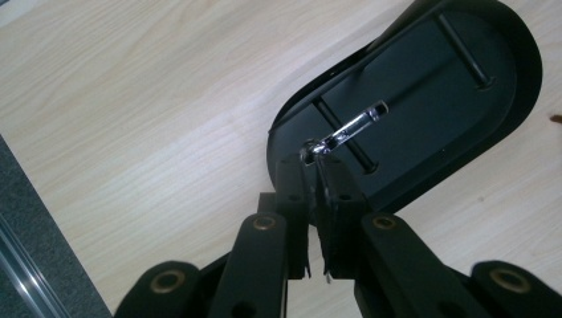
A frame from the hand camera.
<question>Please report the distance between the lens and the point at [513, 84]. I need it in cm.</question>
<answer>about 30.8 cm</answer>
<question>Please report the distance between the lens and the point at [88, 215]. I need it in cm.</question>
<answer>about 31.0 cm</answer>
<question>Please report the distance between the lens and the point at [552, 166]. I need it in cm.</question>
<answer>about 31.1 cm</answer>
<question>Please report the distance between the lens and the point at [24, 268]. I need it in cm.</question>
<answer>about 98.4 cm</answer>
